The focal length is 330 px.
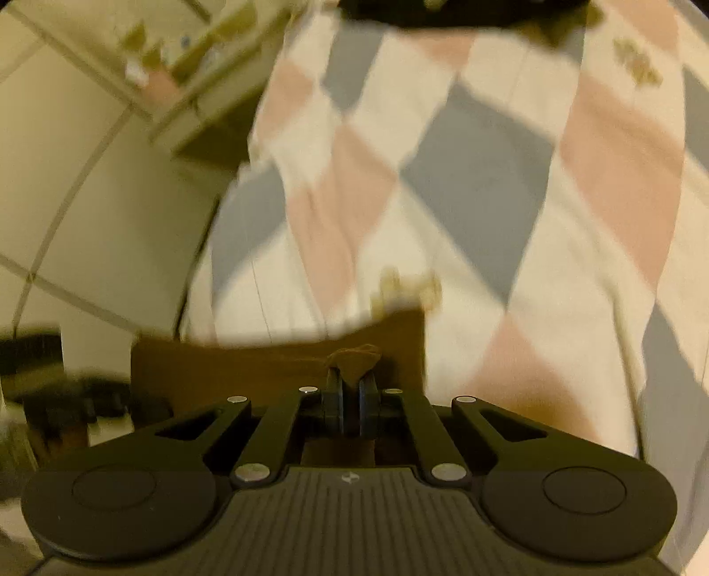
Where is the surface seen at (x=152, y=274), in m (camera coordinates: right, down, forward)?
(-0.848, -0.125, 1.200)

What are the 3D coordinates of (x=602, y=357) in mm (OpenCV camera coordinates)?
(150, 32, 158)

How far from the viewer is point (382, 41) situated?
326 millimetres

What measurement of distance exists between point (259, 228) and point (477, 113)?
0.26 m

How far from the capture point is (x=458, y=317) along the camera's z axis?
0.21 metres

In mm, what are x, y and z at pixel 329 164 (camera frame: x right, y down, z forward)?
(-28, -150, 335)

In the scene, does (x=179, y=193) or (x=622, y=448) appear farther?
(x=179, y=193)

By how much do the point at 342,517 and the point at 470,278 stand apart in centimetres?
19.2

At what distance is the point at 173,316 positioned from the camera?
1254 mm

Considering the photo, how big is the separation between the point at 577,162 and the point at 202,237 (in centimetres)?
152.1

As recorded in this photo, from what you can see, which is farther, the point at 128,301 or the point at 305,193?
the point at 128,301

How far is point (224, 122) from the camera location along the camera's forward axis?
1211mm

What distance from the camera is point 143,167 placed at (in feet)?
3.77

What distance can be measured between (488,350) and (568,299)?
0.06 meters

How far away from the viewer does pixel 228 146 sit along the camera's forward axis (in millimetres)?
1281

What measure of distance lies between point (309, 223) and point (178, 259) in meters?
1.24

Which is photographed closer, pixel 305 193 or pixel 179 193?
pixel 305 193

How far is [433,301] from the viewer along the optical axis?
0.22 m

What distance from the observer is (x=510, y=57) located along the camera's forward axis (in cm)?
24.3

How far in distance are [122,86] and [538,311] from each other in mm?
1662

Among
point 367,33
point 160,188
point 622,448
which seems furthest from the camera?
point 160,188

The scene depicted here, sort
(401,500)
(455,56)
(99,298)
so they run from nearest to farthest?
(401,500) → (455,56) → (99,298)

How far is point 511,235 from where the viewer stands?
0.21 m
